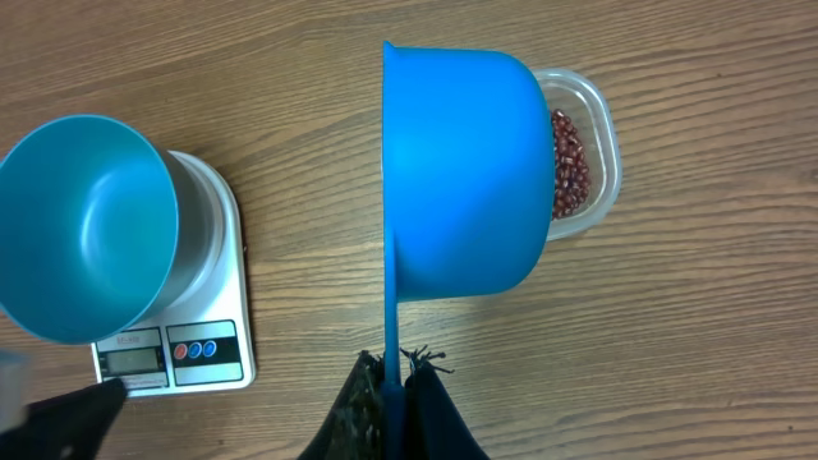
### Side offset from my fingertips to the blue bowl at pixel (90, 197)? I need it in millimetres. Just the number. Count right as positive.
-281

### Which direction, left or right, aligns the end effector with the white rectangular scale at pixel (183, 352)?
left

### How much reach is still needed along the approach axis to get level with the blue bowl at pixel (90, 197)? I need it in millimetres. Just the number.
268

### How far ahead of the fingertips is the white rectangular scale, measured along the gripper's pointing direction? I need it in millimetres. Just the number.
216

